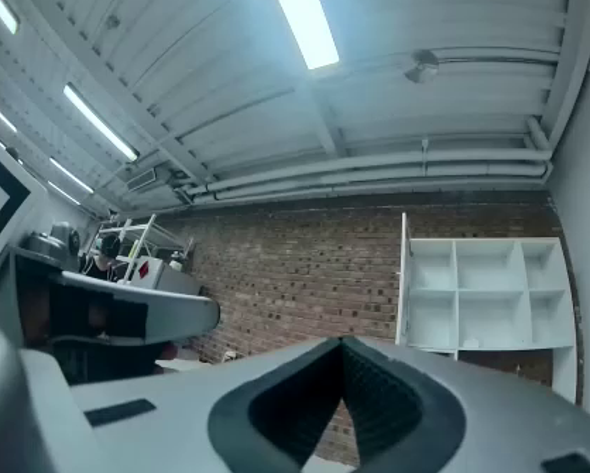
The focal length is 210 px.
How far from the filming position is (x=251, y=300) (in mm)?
1952

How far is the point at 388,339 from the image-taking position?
1.245 meters

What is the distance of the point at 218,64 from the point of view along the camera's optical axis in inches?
59.30

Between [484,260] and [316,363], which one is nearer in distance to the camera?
[316,363]

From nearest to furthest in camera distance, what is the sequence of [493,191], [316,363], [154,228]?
1. [316,363]
2. [493,191]
3. [154,228]

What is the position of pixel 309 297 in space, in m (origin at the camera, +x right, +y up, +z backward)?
(0.110, -0.492, -1.686)

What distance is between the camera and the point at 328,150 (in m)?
1.771

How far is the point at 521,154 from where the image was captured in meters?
0.877

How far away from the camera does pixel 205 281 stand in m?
2.387

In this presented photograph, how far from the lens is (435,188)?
1.563 meters

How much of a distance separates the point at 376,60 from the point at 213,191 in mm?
2266

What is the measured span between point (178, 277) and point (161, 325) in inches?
88.52

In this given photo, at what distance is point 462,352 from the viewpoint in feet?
3.144

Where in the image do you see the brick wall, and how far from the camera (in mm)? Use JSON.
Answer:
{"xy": [292, 280], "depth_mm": 1842}

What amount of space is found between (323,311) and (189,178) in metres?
2.597

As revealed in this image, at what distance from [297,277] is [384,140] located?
1.473m

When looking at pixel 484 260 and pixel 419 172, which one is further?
pixel 419 172

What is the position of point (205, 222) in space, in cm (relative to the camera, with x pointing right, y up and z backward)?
(-126.6, 19.4, -298.4)
